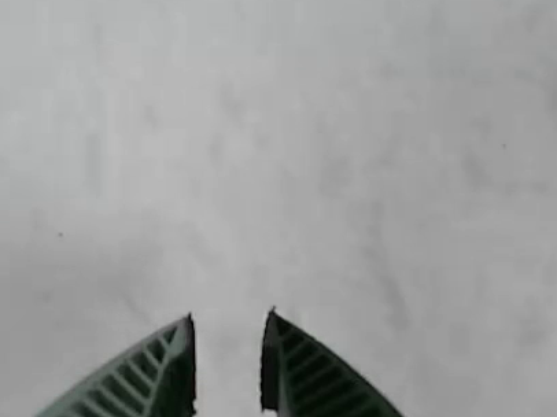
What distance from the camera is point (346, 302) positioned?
174 millimetres

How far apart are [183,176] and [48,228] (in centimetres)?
4.1

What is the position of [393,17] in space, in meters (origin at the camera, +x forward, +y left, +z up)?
(0.178, -0.032, 0.054)

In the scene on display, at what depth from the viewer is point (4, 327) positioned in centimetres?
17.1

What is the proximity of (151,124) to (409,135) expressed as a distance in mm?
73

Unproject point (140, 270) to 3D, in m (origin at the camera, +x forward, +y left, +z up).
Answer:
(0.173, 0.039, -0.018)

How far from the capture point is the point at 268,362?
11.7 cm

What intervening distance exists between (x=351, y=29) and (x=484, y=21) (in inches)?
1.44

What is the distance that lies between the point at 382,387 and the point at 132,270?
7.7 cm

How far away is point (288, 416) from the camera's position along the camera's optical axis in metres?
0.099

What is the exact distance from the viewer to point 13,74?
0.174 metres

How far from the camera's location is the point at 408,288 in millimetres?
174

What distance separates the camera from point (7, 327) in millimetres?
171

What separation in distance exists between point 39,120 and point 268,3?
73 mm

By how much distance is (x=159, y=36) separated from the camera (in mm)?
176

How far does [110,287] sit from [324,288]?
0.060 m

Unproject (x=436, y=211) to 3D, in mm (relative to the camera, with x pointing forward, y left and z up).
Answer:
(176, -44, -1)

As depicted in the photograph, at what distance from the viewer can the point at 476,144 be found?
0.177 meters
